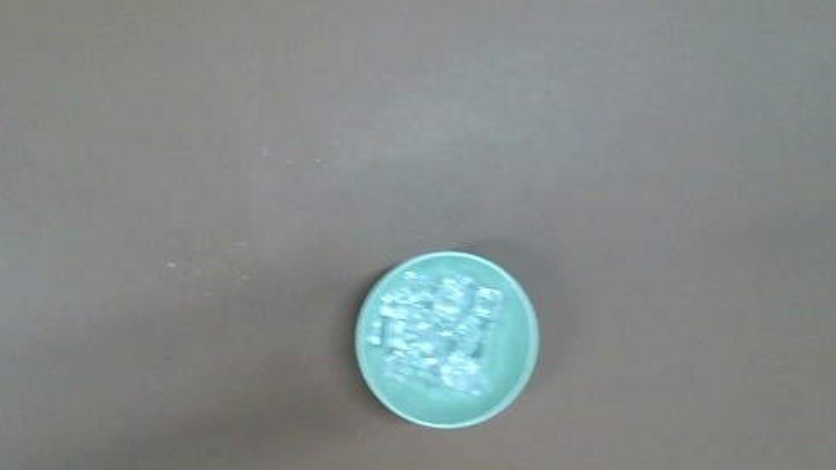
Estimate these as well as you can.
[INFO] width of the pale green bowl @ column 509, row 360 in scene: 0.14 m
